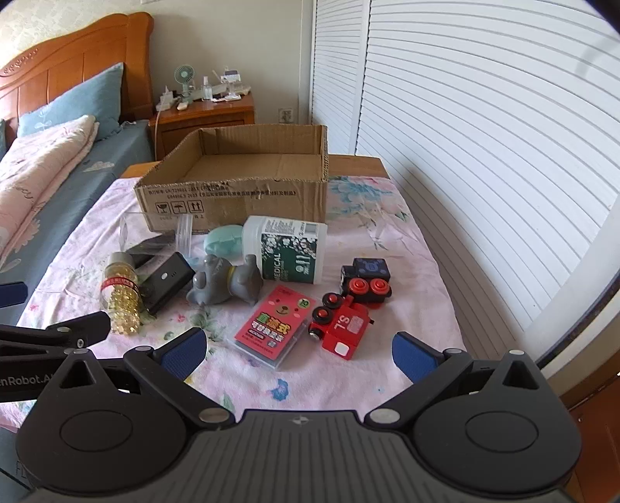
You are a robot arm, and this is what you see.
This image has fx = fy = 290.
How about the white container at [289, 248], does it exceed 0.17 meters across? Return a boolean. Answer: false
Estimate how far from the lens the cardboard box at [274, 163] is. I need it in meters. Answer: Close to 0.505 meters.
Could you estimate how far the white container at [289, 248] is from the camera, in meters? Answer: Its depth is about 0.280 meters.
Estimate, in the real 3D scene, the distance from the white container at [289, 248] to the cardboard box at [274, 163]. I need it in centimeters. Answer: Roughly 28.4 centimeters.
